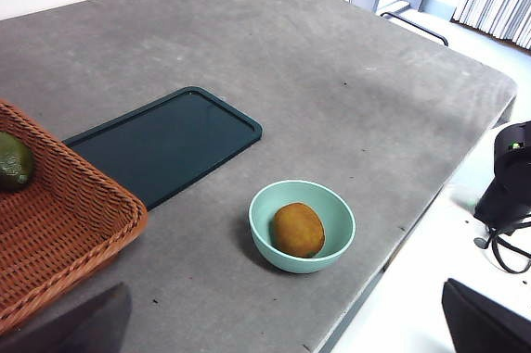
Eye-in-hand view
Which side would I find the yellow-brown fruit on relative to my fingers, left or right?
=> right
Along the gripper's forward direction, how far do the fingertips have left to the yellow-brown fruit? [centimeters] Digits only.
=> 31.8
